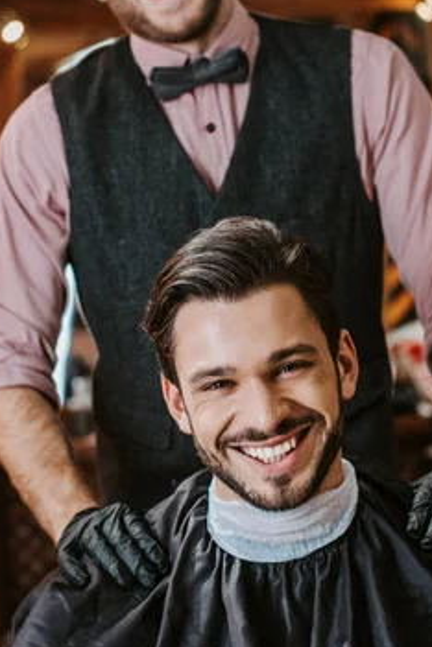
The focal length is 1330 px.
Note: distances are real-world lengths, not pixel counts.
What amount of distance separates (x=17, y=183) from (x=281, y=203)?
1.32ft

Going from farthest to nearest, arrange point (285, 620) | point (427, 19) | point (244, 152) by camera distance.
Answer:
point (427, 19) → point (244, 152) → point (285, 620)

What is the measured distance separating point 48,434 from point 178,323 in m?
0.41

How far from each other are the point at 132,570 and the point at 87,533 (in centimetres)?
7

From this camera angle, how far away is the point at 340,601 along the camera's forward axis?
1488 mm

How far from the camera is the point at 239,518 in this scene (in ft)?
5.01

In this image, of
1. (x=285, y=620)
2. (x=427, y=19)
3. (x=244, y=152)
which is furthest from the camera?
(x=427, y=19)

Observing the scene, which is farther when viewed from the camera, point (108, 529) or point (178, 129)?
point (178, 129)

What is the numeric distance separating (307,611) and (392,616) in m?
0.10

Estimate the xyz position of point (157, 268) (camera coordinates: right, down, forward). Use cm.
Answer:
(-8, -8, 191)

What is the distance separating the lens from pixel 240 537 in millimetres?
1527

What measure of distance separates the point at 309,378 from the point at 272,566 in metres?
0.22

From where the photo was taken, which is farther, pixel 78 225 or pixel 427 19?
pixel 427 19

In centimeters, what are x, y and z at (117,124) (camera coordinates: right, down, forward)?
(-15, -30, 198)

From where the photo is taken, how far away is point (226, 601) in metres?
1.50

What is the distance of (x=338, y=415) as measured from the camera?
151 centimetres

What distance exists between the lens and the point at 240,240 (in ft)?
4.96

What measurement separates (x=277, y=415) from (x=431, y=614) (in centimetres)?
29

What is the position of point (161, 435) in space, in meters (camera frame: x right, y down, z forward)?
(-0.08, 0.16, 1.90)

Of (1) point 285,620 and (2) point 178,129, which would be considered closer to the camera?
(1) point 285,620

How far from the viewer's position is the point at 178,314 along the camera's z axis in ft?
4.95

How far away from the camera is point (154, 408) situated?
75.1 inches

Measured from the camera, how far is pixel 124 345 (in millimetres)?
1931
